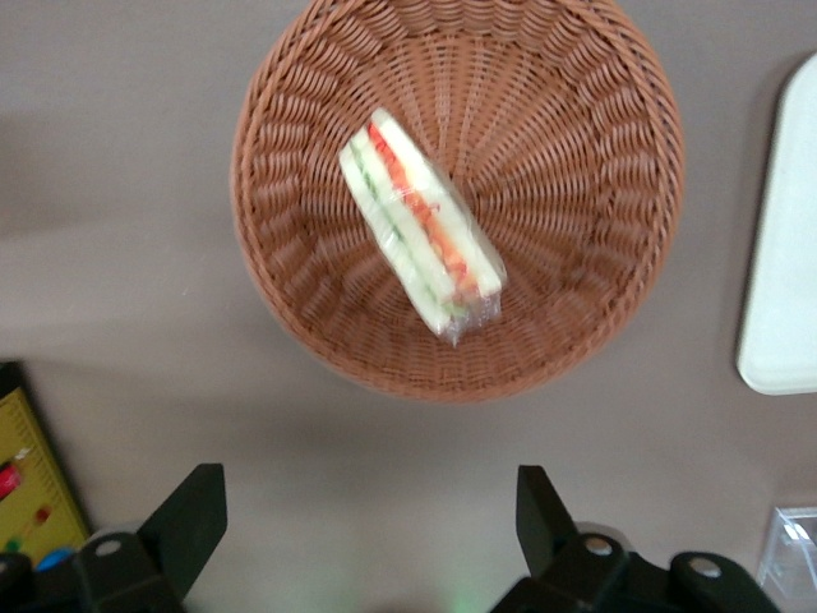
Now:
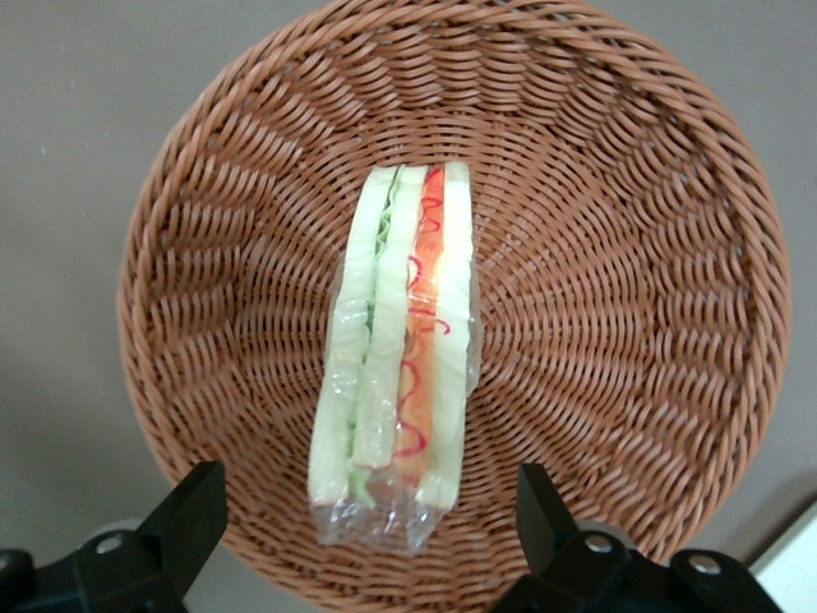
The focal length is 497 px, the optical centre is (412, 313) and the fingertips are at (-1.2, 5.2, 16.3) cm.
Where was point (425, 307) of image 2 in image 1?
[419, 205]
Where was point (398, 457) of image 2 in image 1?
[458, 285]
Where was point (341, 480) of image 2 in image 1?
[441, 315]
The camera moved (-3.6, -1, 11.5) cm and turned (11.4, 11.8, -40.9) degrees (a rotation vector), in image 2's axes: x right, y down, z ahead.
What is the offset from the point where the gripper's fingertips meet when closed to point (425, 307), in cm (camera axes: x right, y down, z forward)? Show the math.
Same point in image 1: (419, 205)
Lens distortion: small
With the camera's turn undone = (419, 205) rotated by (-11.4, -11.8, 40.9) degrees = (360, 293)
Shift in x = 360 - 425 = -65 px
Pixels from centre = 360 - 412 = -52 px
Depth = (focal length · move right - pixels from centre · move ahead) / shift = (497 · (-3.6) - (-52) · 11.5) / (-65) = (-1789.2 - (-598)) / (-65) = -1191.2 / (-65) = 18.3 cm
Right of the camera = (x - centre x) · depth / focal length = (425 - 412) · 18.3 / 497 = 0.5 cm
Down from the camera = (y - centre y) · depth / focal length = (307 - 313) · 18.3 / 497 = -0.2 cm
From the fingertips = (right, down, depth) - fingertips = (0.5, -0.2, 18.3) - (-1.2, 5.2, 16.3) = (1.7, -5.4, 2.0) cm
Between the fingers? no
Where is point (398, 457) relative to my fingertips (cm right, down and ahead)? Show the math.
Same point in image 1: (458, 285)
Lens distortion: small
With the camera's turn undone = (458, 285) rotated by (-11.4, -11.8, 40.9) degrees = (336, 378)
Shift in y = 378 - 457 = -79 px
Pixels from centre = 378 - 313 = 65 px
Depth = (focal length · move down - pixels from centre · move ahead) / shift = (497 · (-1) - 65 · 11.5) / (-79) = (-497 - 747.5) / (-79) = -1244.5 / (-79) = 15.8 cm
Right of the camera = (x - centre x) · depth / focal length = (398 - 412) · 15.8 / 497 = -0.4 cm
Down from the camera = (y - centre y) · depth / focal length = (457 - 313) · 15.8 / 497 = 4.6 cm
From the fingertips = (right, down, depth) - fingertips = (-0.4, 4.6, 15.8) - (-1.2, 5.2, 16.3) = (0.8, -0.6, -0.5) cm
Between the fingers? yes
